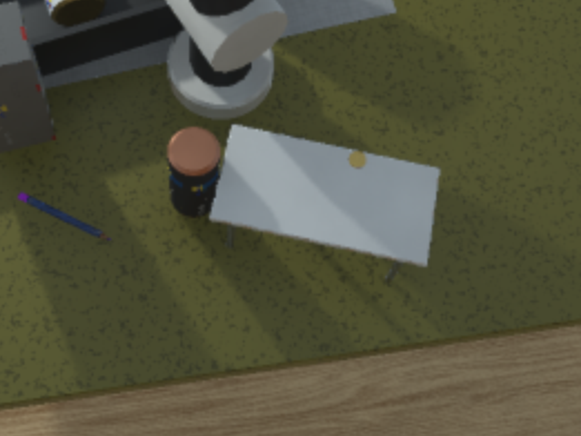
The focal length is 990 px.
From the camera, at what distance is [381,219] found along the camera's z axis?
101.3cm

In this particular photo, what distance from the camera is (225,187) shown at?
101.0 centimetres

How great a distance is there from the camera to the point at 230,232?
1.047m

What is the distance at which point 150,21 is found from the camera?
1126 mm

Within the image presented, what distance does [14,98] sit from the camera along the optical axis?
1.005m

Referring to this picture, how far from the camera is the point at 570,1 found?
4.094 feet

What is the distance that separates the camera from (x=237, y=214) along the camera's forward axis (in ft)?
3.285

